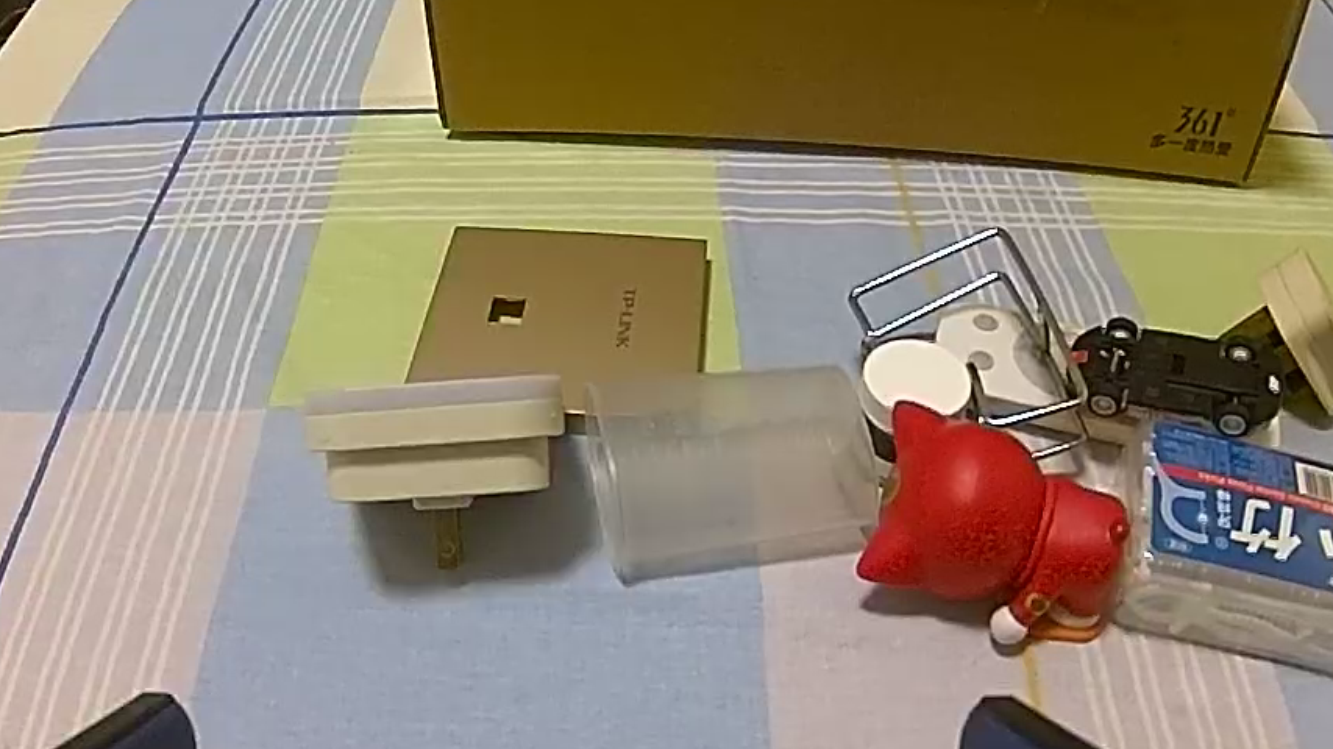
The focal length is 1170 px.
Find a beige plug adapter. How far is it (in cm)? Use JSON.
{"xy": [436, 453], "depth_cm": 28.0}
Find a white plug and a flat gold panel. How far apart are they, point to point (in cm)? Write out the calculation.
White plug: pixel (1315, 351), depth ~ 31.9 cm
Flat gold panel: pixel (565, 301), depth ~ 37.3 cm
Difference in the image plane ~ 24.0 cm
Depth difference = 37.3 - 31.9 = 5.4 cm
Total distance = sqrt(difference in the image plane**2 + depth difference**2) = sqrt(24.0**2 + 5.4**2) = 24.6 cm
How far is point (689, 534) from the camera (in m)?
0.301
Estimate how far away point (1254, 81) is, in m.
0.385
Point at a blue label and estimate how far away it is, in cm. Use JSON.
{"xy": [1268, 546], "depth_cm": 26.8}
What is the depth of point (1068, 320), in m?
0.373
